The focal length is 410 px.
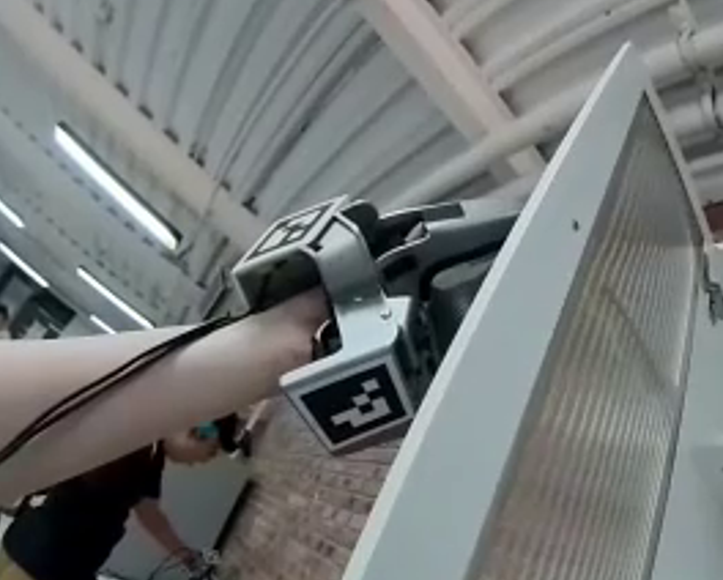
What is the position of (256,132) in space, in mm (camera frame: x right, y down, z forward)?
(-671, -962, 2704)

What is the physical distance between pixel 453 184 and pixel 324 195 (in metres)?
1.348

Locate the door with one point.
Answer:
(571,381)

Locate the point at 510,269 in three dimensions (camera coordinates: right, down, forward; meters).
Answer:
(0.065, -0.011, 0.180)

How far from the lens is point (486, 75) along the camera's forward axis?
1.610 meters

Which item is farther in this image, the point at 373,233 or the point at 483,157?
the point at 483,157

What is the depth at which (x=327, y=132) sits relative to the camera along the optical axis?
93.59 inches

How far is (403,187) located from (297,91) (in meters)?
0.759

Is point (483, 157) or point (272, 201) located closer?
point (483, 157)

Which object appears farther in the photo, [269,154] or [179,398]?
[269,154]

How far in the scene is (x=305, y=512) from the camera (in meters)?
1.677

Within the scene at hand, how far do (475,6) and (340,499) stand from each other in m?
1.922

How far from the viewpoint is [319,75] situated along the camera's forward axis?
2.120 metres

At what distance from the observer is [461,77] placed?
1.541m

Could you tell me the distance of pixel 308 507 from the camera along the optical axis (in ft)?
5.529

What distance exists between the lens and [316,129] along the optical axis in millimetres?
2403

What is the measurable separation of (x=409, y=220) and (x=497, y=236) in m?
0.056

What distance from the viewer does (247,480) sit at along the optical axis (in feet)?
8.233
